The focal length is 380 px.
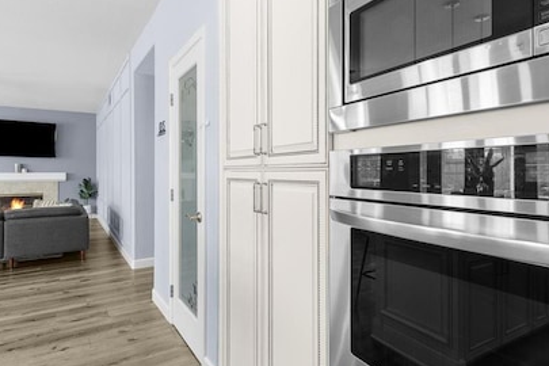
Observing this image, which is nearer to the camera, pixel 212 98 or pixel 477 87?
pixel 477 87

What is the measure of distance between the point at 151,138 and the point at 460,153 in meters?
4.39

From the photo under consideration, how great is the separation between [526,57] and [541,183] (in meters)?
0.22

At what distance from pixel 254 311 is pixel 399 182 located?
103 cm

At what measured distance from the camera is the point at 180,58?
2650 millimetres

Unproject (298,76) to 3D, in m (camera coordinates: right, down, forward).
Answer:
(0.09, -0.38, 1.32)

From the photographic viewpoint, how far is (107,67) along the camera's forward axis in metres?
5.51

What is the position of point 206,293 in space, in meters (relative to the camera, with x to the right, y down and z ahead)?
(-0.39, 0.64, 2.22)

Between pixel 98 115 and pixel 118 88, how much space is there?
3755 mm

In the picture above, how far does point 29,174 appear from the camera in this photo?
28.7 feet

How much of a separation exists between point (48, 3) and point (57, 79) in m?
3.15

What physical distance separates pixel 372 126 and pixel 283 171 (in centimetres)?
49

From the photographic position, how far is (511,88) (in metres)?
0.67

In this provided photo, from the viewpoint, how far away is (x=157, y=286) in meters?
3.44

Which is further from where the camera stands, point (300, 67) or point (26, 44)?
point (26, 44)

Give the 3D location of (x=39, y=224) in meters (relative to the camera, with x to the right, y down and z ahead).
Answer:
(-2.94, 0.51, 4.84)

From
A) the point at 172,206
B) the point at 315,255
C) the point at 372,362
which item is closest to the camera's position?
the point at 372,362

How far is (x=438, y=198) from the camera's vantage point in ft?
2.66

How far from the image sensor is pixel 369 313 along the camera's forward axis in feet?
3.45

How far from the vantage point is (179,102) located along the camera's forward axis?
2719 millimetres

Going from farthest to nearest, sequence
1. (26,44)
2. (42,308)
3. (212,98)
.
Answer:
(26,44) > (42,308) > (212,98)

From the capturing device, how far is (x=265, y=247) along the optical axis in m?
1.57

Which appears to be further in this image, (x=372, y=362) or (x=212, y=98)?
(x=212, y=98)
